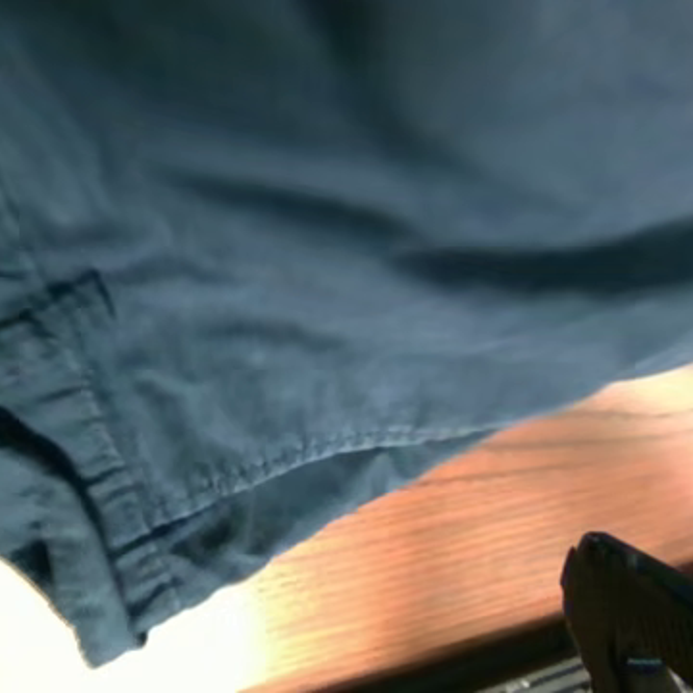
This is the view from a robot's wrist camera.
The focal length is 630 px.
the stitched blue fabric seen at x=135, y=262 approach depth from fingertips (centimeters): 6.5
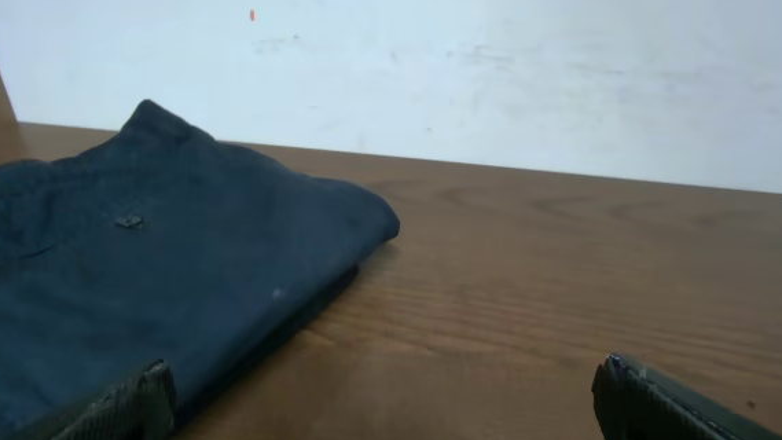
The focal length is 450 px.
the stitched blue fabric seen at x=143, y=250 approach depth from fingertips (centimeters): 16.4
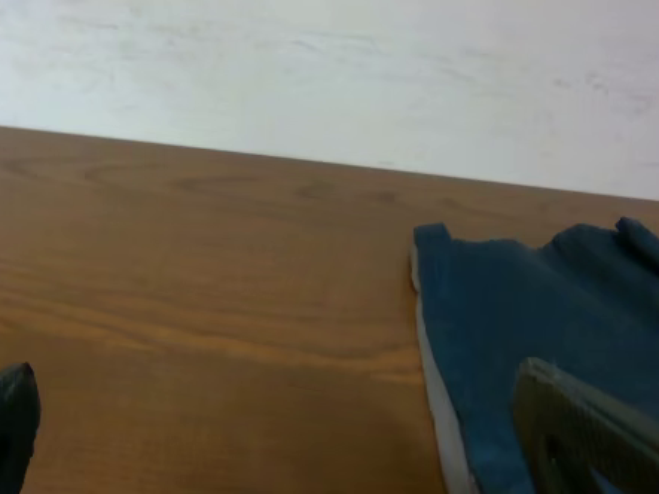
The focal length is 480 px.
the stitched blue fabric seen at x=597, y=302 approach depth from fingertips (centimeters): 23.8
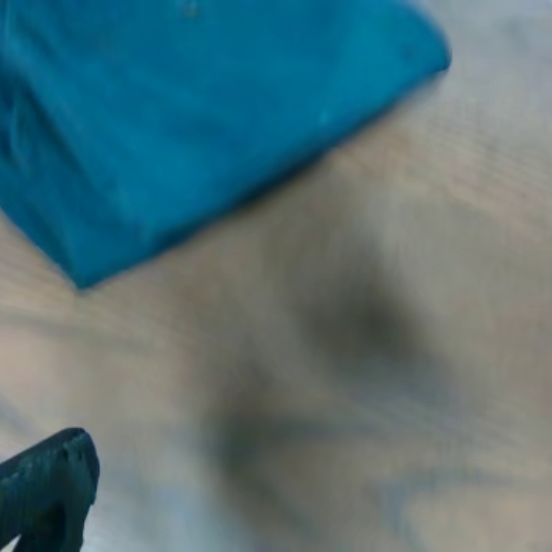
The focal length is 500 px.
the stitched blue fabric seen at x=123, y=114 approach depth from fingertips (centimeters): 21.6
